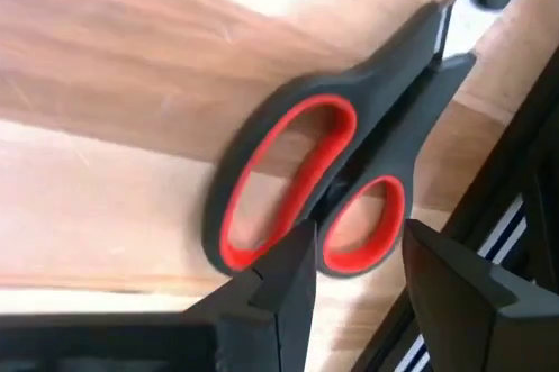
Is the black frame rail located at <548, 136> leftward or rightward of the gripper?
right
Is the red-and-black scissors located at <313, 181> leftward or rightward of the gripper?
left
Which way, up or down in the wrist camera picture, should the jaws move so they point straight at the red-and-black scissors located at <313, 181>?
up
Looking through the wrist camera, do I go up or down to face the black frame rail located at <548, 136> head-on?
up
